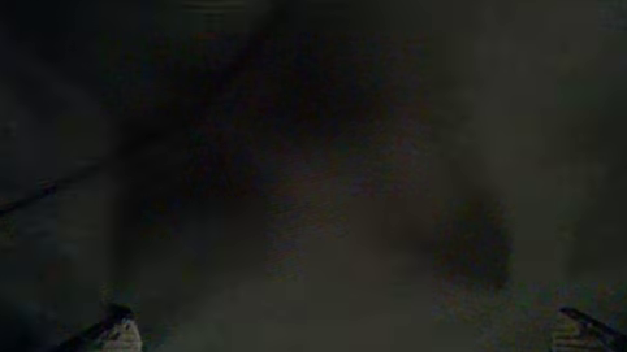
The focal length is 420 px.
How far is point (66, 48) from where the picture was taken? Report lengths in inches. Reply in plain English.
The camera depth at point (66, 48) is 3.2 inches.
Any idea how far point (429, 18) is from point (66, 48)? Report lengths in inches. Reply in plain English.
The distance from point (429, 18) to point (66, 48) is 2.7 inches.
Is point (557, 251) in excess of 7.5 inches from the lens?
No.
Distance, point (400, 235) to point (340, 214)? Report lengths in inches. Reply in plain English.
Measured in 3D, the distance from point (400, 235) to point (340, 214) is 0.6 inches.
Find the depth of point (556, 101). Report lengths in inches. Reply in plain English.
The camera's distance to point (556, 101) comes out to 3.5 inches.
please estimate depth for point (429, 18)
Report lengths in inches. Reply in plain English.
Point (429, 18) sits 3.2 inches from the camera.
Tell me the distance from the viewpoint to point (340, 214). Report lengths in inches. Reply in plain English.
Point (340, 214) lies at roughly 3.7 inches from the camera.
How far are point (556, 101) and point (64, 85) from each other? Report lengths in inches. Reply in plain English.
The actual distance between point (556, 101) and point (64, 85) is close to 3.9 inches.
